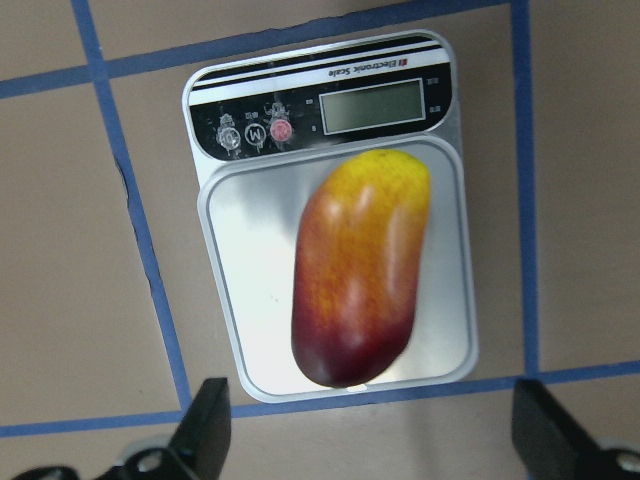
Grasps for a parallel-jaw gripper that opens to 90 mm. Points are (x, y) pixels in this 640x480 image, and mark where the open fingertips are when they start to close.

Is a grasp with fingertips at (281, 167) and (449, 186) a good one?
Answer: No

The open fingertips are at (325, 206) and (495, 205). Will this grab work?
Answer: No

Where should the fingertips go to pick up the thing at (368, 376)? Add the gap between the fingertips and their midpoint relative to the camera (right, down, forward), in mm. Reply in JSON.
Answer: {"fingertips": [[273, 255], [438, 272]], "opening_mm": 85, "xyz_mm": [14, 13, 239]}

